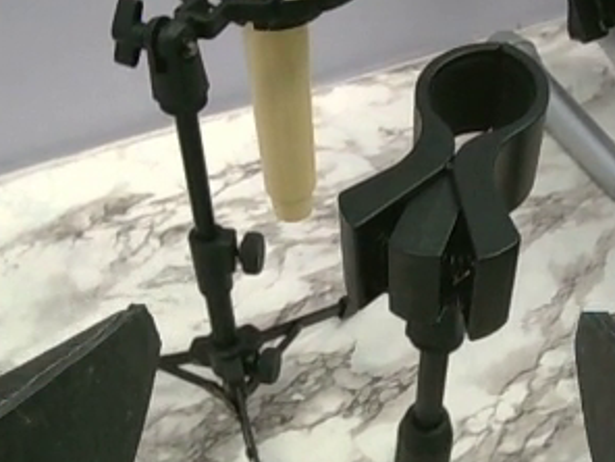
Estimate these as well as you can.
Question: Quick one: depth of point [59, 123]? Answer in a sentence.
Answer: Point [59, 123] appears at a camera distance of 70.5 centimetres.

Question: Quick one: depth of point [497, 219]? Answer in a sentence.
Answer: Point [497, 219] appears at a camera distance of 22.6 centimetres.

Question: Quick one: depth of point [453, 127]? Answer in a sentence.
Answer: Point [453, 127] appears at a camera distance of 29.3 centimetres.

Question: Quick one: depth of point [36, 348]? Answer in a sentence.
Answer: Point [36, 348] appears at a camera distance of 57.0 centimetres.

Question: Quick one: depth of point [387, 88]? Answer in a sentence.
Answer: Point [387, 88] appears at a camera distance of 77.4 centimetres.

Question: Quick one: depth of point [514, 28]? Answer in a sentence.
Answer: Point [514, 28] appears at a camera distance of 85.2 centimetres.

